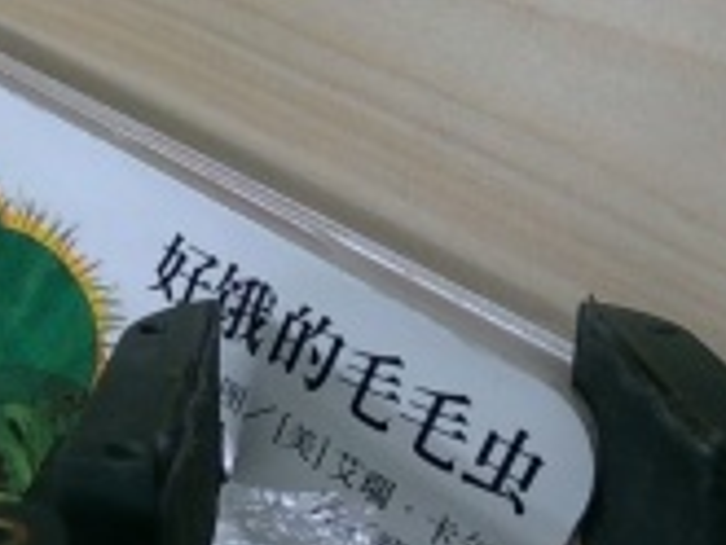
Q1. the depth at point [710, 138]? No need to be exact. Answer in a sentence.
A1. Point [710, 138] sits 15 cm from the camera.

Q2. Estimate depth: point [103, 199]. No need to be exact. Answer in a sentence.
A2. In camera coordinates, point [103, 199] has a depth of 13 cm.

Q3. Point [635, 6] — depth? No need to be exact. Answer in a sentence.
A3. Point [635, 6] is at a depth of 16 cm.

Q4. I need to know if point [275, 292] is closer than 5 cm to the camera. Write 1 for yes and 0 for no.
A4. 0

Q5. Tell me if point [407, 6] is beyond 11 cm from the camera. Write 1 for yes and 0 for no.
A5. 1

